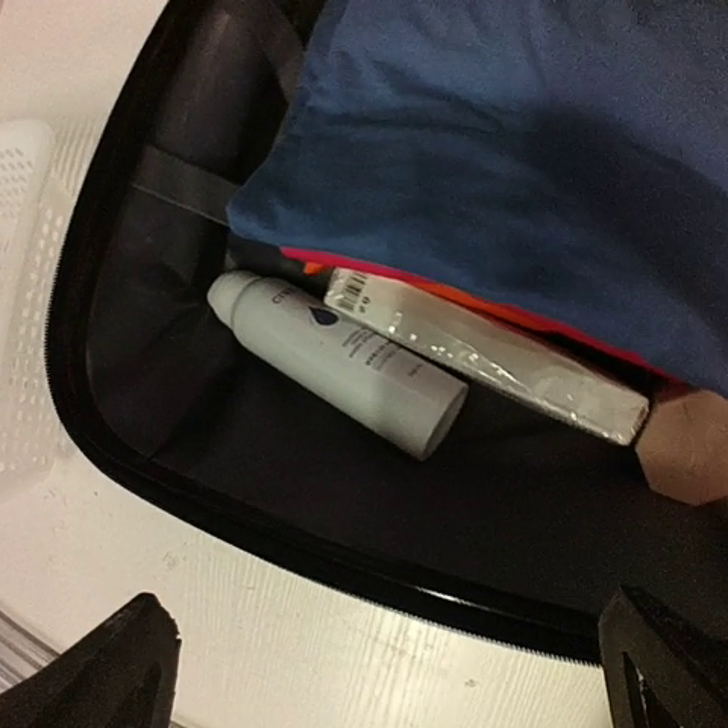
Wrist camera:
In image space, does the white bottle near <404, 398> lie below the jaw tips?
no
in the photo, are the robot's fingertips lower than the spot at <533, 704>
no
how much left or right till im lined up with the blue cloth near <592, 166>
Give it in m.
right 0.093
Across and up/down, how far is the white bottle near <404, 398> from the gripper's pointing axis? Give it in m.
right 0.007; down 0.030
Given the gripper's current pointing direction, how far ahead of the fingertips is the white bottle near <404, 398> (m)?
0.145
